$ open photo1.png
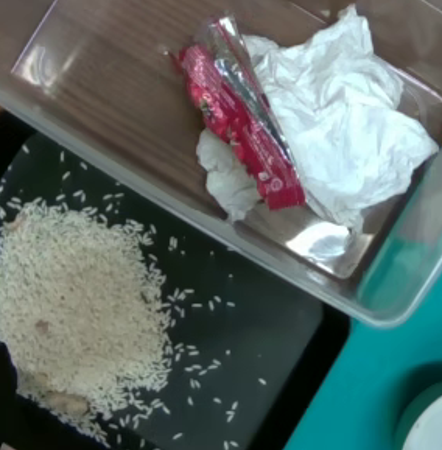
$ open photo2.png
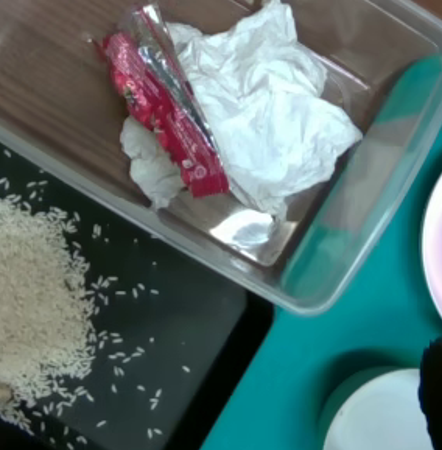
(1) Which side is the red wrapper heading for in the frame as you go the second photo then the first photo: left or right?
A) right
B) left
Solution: A) right
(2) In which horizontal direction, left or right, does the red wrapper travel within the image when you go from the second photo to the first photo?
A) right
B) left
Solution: A) right
